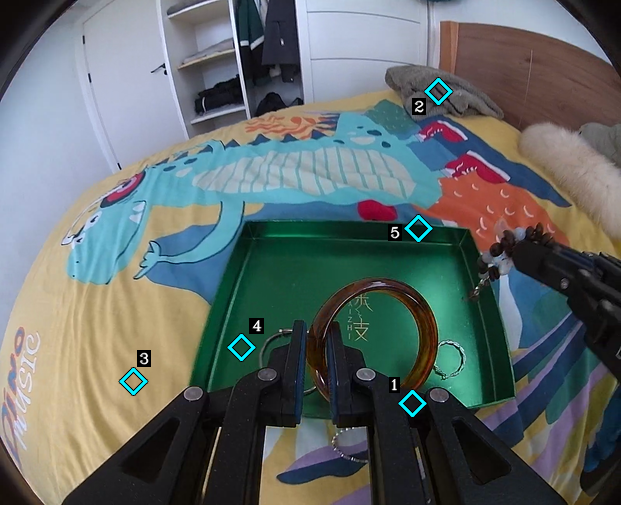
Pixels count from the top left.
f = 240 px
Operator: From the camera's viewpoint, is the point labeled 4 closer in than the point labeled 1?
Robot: no
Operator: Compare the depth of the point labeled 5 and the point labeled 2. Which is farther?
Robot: I'd go with the point labeled 2.
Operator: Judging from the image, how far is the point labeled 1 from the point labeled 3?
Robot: Just about 29.3 cm.
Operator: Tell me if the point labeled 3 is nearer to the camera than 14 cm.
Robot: no
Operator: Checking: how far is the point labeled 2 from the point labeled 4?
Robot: Roughly 72.4 cm.
